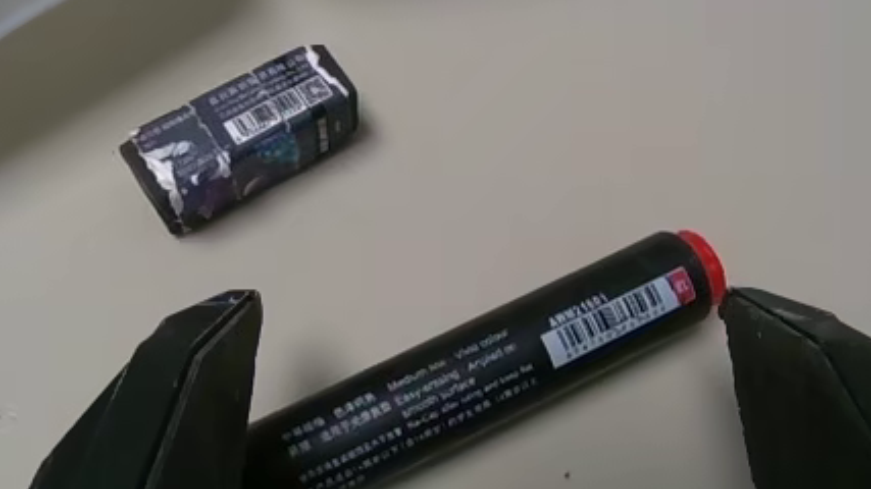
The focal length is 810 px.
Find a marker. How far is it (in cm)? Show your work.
Position in the image: (472, 382)
Edges: (439, 337), (486, 430)
Span in the image = sqrt((486 - 439)**2 + (430 - 337)**2) = 104 px
Real span ~ 1.7 cm
Distance = focal length * real span / span in the image = 810 * 1.7 / 104 = 13.2 cm
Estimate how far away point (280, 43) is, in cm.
16.3
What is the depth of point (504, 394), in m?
0.13
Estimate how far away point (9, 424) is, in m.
0.13
